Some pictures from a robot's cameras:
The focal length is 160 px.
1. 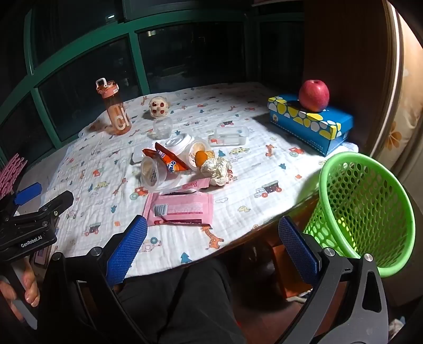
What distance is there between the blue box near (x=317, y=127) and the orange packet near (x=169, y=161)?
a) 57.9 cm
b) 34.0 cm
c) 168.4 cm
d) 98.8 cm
b

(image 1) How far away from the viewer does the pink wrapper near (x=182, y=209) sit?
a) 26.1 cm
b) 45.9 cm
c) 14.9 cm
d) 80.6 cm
a

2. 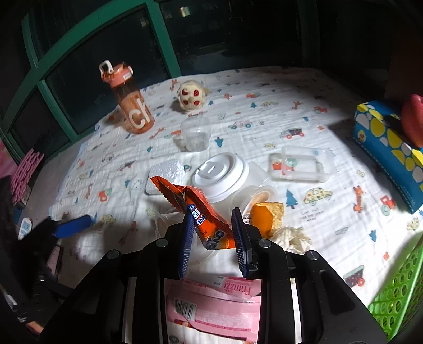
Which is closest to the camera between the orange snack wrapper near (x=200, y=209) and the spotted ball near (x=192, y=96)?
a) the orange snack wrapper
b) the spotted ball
a

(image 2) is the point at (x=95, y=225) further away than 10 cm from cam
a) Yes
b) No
a

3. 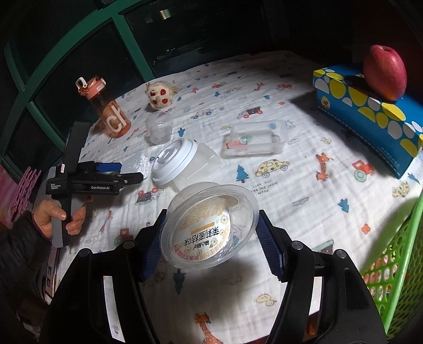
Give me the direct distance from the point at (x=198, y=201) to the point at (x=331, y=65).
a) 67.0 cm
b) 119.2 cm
a

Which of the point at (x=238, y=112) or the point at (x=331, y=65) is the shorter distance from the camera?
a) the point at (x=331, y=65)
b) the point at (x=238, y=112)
b

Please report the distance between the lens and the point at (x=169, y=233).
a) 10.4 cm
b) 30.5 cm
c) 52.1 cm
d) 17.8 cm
a

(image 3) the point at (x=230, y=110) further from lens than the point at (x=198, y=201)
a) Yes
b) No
a

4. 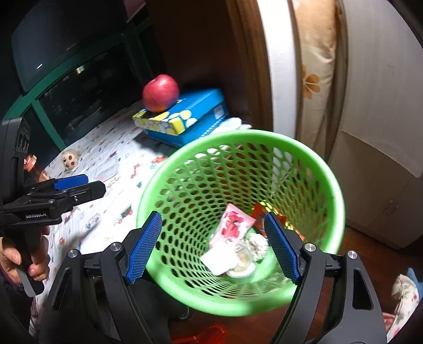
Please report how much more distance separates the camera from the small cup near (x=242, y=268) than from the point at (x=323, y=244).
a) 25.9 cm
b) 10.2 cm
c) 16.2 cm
c

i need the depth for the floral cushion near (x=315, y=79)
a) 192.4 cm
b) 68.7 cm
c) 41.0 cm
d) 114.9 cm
c

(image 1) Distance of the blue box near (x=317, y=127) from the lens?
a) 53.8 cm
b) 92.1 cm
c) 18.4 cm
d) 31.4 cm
d

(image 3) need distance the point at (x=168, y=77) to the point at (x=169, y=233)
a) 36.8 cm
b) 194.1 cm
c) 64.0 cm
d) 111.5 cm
c

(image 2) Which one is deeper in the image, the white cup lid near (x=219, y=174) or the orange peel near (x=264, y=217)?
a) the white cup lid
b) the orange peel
a

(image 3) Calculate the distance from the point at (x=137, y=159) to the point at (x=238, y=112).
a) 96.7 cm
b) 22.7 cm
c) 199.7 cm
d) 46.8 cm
b

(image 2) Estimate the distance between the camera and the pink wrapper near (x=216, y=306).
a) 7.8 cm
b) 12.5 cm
b

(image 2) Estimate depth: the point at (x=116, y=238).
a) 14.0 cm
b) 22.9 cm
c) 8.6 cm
b

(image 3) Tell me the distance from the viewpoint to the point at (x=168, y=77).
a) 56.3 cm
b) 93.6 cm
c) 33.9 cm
a

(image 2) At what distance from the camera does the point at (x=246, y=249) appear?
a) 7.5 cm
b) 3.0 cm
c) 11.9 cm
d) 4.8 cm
a

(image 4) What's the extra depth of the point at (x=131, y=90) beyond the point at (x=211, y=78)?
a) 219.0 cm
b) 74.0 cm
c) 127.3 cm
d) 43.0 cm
d

